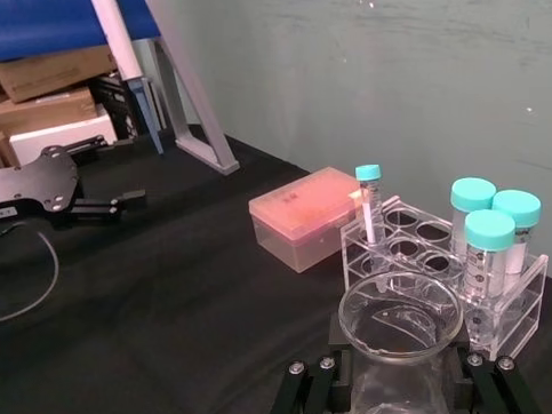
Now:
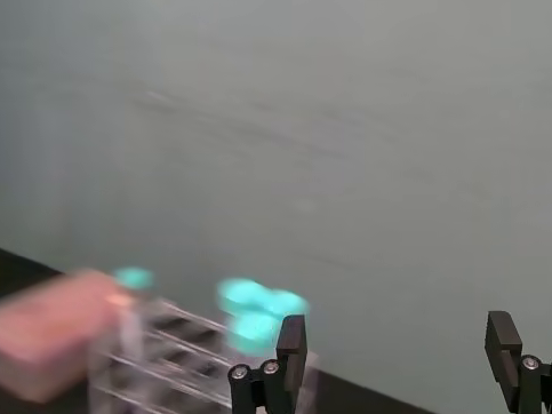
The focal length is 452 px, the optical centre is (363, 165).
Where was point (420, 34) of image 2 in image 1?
out of view
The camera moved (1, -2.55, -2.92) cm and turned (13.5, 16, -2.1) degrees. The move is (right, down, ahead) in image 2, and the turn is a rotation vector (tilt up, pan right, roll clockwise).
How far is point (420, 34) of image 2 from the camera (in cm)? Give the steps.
Same point in image 1: out of view, so can't triangulate
Estimated depth ~ 51.9 cm
